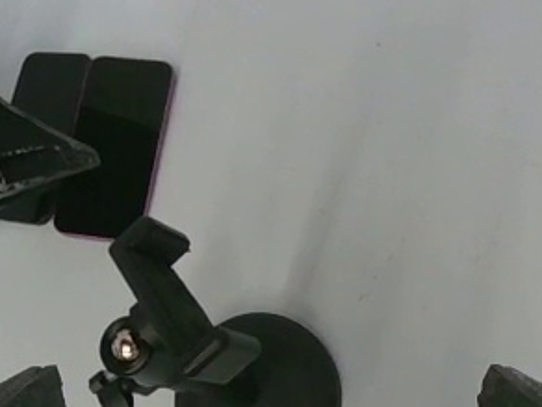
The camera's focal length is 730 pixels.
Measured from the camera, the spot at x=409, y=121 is 19.9 in away.
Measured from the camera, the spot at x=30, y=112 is 24.4 in away.
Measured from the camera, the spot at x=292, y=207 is 20.2 in away.
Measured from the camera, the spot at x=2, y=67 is 25.8 in away.
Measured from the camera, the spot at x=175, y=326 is 11.8 in away.
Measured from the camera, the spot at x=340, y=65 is 21.3 in away.
